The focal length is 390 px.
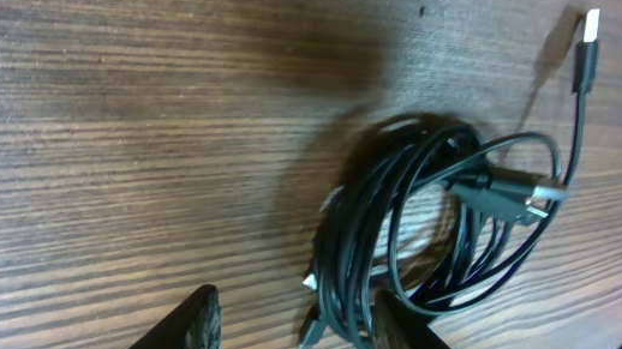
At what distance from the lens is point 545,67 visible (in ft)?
0.580

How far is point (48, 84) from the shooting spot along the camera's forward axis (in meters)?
0.095

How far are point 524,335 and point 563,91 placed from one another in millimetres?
201

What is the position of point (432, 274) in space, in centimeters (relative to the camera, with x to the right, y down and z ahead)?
(6.2, 5.1, 20.0)

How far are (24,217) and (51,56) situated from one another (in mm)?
46

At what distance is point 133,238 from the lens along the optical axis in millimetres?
123

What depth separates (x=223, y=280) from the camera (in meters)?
0.146

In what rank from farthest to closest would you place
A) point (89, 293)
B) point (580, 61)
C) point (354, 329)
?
point (580, 61) > point (354, 329) > point (89, 293)

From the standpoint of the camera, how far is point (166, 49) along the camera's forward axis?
4.07 inches

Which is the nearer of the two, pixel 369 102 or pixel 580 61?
pixel 369 102

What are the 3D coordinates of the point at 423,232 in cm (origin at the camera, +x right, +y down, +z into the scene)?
(5.4, 2.8, 18.9)

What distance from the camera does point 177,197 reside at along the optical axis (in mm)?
123

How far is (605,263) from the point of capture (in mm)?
310

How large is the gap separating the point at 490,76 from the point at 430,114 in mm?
32

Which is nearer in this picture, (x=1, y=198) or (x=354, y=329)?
(x=1, y=198)

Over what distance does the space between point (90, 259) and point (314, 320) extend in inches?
3.85

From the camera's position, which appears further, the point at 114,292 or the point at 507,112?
the point at 507,112

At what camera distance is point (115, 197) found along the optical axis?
0.115 meters

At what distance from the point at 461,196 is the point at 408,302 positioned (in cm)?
5.3

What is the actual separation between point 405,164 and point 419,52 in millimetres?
41

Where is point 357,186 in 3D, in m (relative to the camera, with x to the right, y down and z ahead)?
(0.017, 0.004, 0.147)

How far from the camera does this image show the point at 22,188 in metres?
0.102

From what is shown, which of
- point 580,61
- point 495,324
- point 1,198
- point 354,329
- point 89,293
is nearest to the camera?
point 1,198
